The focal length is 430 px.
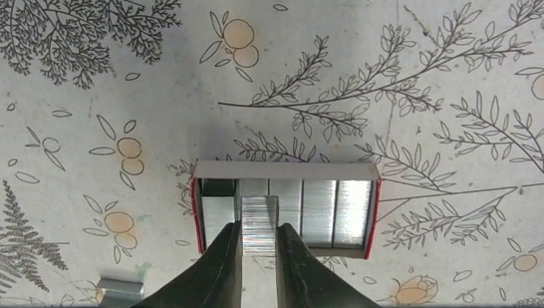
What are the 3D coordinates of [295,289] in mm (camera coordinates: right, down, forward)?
(5, 28, 87)

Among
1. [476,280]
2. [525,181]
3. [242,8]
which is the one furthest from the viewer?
[476,280]

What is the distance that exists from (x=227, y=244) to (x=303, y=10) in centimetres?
7.8

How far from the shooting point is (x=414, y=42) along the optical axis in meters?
0.144

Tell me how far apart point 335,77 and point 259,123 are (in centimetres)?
3.1

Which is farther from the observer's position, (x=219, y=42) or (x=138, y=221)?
(x=138, y=221)

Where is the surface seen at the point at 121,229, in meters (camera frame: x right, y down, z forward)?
(-0.065, 0.033, 0.184)

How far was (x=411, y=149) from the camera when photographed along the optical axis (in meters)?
0.161

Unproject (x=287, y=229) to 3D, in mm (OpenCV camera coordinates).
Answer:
(5, 23, 131)

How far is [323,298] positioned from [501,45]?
0.110 meters

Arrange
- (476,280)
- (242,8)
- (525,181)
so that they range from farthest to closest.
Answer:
(476,280) > (525,181) > (242,8)

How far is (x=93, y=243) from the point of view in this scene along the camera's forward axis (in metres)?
0.188

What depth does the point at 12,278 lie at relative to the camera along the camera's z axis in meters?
0.199

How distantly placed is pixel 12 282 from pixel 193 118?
129mm

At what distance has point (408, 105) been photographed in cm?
15.4

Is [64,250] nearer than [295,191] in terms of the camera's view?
No

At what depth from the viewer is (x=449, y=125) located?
0.156m

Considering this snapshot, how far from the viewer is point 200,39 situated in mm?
147

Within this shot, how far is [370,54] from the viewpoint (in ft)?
0.482

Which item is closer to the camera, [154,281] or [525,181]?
[525,181]

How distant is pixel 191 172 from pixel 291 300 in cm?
9.7

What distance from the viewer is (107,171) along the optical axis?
0.562 ft
